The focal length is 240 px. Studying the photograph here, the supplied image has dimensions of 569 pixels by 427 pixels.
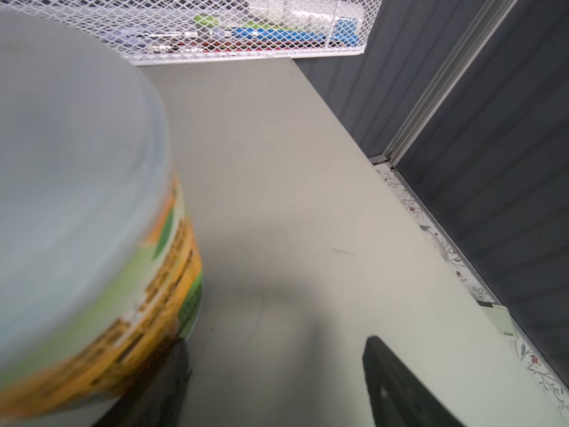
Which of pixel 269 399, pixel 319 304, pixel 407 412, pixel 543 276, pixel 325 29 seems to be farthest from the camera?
pixel 543 276

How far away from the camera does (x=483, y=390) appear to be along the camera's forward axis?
115 millimetres

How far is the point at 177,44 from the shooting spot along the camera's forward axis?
8.17 inches

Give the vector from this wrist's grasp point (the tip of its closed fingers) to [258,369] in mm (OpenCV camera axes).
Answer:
(-7, 11, 8)

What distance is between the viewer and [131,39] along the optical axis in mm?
193

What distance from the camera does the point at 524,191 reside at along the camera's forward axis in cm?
51.3

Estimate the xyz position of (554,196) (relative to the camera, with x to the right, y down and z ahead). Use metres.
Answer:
(0.513, -0.029, 0.474)

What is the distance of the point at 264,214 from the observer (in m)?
0.142

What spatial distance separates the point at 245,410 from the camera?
0.094 metres

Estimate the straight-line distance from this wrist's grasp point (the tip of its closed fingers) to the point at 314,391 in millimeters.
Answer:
27

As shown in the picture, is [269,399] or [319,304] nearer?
[269,399]

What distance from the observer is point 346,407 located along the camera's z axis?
0.101 m

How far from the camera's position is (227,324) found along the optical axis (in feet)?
0.355

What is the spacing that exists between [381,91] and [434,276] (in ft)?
1.699

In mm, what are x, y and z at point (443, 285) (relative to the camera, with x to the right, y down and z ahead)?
(90, 38, 140)

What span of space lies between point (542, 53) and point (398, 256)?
0.575 m

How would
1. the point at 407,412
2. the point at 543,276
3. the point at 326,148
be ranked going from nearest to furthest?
the point at 407,412 < the point at 326,148 < the point at 543,276

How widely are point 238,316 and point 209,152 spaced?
0.329 feet

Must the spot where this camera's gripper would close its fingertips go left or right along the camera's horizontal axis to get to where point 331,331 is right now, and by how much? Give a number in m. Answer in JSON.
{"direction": "right", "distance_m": 0.027}

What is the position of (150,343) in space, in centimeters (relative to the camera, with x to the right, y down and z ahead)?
(-3.9, 3.6, 6.8)

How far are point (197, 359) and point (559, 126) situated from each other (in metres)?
0.665

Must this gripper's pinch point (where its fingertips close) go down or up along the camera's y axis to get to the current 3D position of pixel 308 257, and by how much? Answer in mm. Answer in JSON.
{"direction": "up", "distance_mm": 28}

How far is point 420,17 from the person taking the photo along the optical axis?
1.445ft

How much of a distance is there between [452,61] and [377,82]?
0.637 feet

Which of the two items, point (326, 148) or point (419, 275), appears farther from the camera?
point (326, 148)

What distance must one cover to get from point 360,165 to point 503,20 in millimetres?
574

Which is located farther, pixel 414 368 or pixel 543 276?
pixel 543 276
